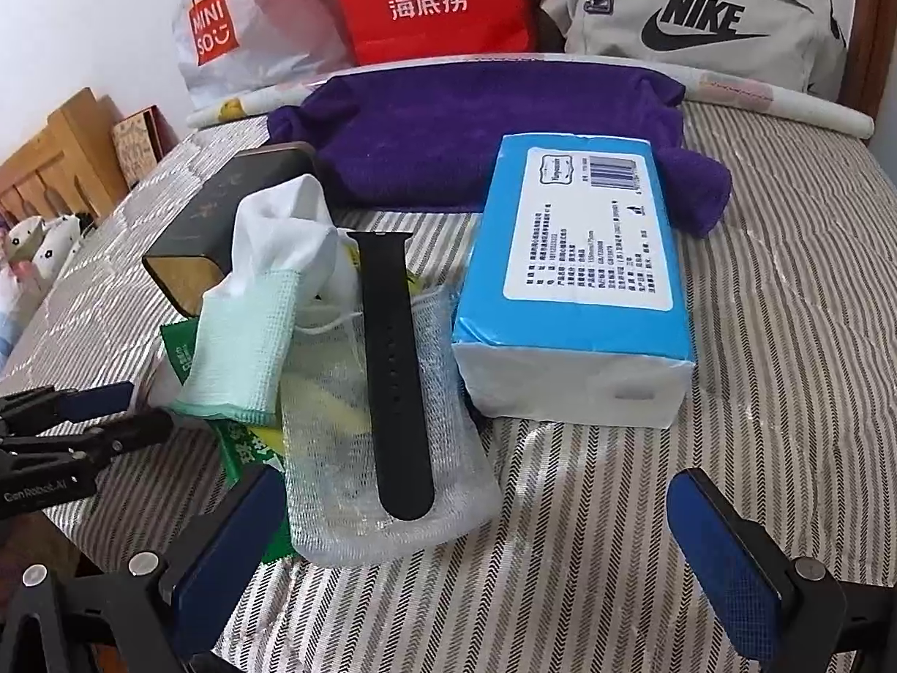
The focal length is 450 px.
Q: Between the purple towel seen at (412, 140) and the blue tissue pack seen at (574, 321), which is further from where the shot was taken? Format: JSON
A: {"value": "purple towel"}
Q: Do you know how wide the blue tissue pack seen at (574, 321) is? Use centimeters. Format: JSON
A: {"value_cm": 8.6}
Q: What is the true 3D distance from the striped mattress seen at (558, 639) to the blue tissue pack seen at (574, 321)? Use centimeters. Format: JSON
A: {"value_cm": 12.3}
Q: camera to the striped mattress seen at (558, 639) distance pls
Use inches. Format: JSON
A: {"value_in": 5.7}
